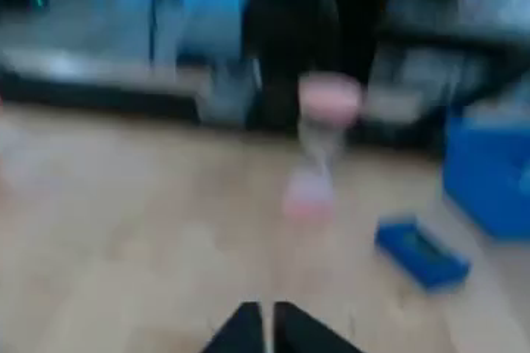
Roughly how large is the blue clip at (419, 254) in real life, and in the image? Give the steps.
Real span ≈ 6.5 cm
Opposite edges: (380, 224), (455, 283)
Span in pixels = √((455 − 380)² + (283 − 224)²) = 95 px
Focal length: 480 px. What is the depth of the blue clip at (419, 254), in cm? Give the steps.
Depth = focal length × real span ÷ span in pixels = 480 × 6.5 ÷ 95 = 32.8 cm
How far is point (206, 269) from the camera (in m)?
0.321
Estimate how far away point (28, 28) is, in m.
3.686
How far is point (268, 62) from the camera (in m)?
0.481
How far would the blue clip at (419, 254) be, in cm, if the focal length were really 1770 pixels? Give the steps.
Depth = focal length × real span ÷ span in pixels = 1770 × 6.5 ÷ 95 = 121.1 cm
